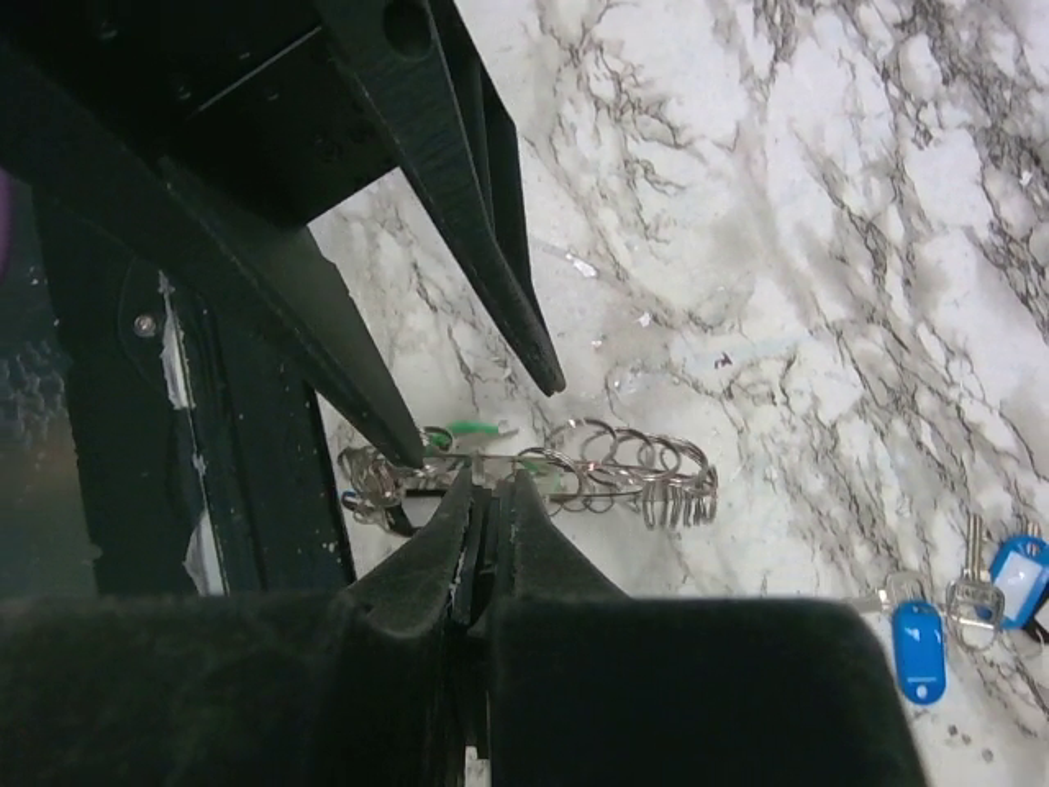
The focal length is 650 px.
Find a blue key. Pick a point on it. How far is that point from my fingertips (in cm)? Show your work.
Where the fingertips would meet: pixel (504, 482), depth ≈ 14.9 cm
Blue key: pixel (920, 655), depth ≈ 30.5 cm
Ahead = object depth − fingertip depth = 30.5 − 14.9 = 15.6 cm
Right of the fingertips ≈ 19.4 cm
Down from the fingertips ≈ 10.4 cm
Straight-line distance = √(ahead² + right² + down²) = √(15.6² + 19.4² + 10.4²) = 27.0 cm
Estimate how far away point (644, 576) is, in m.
0.318
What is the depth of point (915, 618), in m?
0.307
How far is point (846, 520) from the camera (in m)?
0.320
